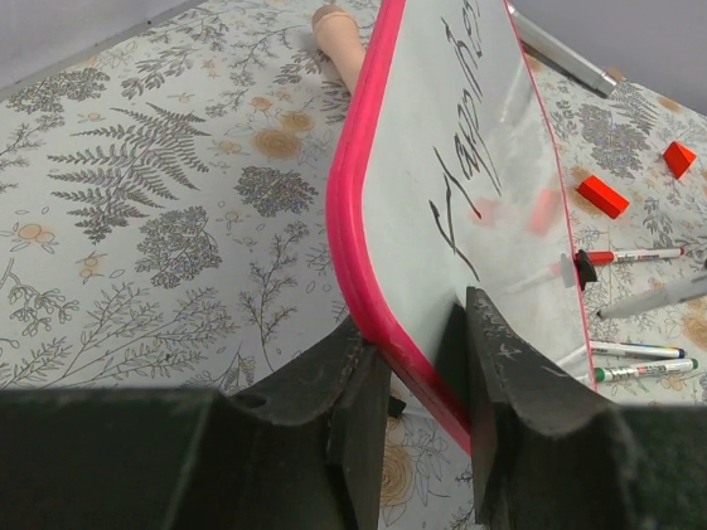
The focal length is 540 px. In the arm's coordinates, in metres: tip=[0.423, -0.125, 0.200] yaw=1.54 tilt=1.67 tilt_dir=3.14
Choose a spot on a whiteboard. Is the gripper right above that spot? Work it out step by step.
Whiteboard: at (448, 208)
Spot straight below the gripper: (425, 301)
Offset right in the image ~ 0.003 m
Offset up in the image ~ 0.028 m
Image right, in the arm's axes = (cos(yaw), sin(yaw)) = (cos(1.54), sin(1.54)) = (0.031, 1.000)
Image up, in the arm's axes = (-sin(yaw), cos(yaw)) = (-1.000, 0.031)
Move = offset right * image right + offset up * image up = 0.003 * (0.031, 1.000) + 0.028 * (-1.000, 0.031) = (-0.028, 0.004) m
Target = tip + move = (0.423, -0.125) + (-0.028, 0.004) = (0.395, -0.121) m
Distance to move = sqrt((-0.028)**2 + 0.004**2) = 0.028 m
Lined up (within 0.02 m)? 0.028 >= 0.02, so no
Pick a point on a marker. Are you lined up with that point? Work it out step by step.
Marker: at (666, 366)
Spot straight below the gripper: (425, 301)
Offset right in the image ~ 0.252 m
Offset up in the image ~ 0.137 m (measured in the arm's xy plane; from this camera angle, the point appears below the landing spot)
Image right, in the arm's axes = (cos(yaw), sin(yaw)) = (cos(1.54), sin(1.54)) = (0.031, 1.000)
Image up, in the arm's axes = (-sin(yaw), cos(yaw)) = (-1.000, 0.031)
Move = offset right * image right + offset up * image up = 0.252 * (0.031, 1.000) + 0.137 * (-1.000, 0.031) = (-0.129, 0.256) m
Target = tip + move = (0.423, -0.125) + (-0.129, 0.256) = (0.294, 0.131) m
Distance to move = sqrt((-0.129)**2 + 0.256**2) = 0.287 m
Lined up (within 0.02 m)? 0.287 >= 0.02, so no
